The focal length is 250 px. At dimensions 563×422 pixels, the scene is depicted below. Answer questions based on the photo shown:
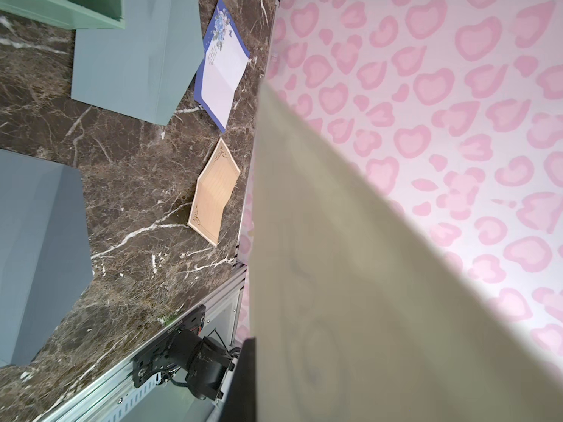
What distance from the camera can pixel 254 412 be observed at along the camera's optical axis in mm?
64

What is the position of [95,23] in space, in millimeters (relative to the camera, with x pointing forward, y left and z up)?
(193, 153, 145)

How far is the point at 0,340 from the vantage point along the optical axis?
24.5cm

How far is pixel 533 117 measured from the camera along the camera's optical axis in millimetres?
521

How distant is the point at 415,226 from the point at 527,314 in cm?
26.5

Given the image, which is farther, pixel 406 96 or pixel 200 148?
pixel 406 96

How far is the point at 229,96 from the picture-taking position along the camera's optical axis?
493mm

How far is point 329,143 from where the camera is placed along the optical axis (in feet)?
2.189

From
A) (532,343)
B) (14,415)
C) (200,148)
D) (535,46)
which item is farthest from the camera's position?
(532,343)

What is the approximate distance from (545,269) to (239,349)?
2.172ft

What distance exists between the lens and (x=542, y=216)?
0.546 metres

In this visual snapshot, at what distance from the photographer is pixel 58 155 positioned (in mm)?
251

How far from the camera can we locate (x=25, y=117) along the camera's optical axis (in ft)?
0.715

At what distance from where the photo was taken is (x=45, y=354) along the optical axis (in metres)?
0.294

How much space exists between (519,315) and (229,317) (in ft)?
2.308

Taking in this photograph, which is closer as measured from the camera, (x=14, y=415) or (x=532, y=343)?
(x=14, y=415)

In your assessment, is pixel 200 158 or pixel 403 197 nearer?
pixel 200 158

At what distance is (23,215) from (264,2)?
550mm

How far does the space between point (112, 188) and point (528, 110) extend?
2.396 ft

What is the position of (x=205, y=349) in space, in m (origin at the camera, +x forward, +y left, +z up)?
(0.496, 0.154, -0.258)

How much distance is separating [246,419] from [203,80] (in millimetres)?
454

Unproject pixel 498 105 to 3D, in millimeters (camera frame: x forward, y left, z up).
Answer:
(535, -419, 192)

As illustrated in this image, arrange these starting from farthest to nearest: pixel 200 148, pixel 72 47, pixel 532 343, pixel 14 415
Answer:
pixel 532 343, pixel 200 148, pixel 14 415, pixel 72 47
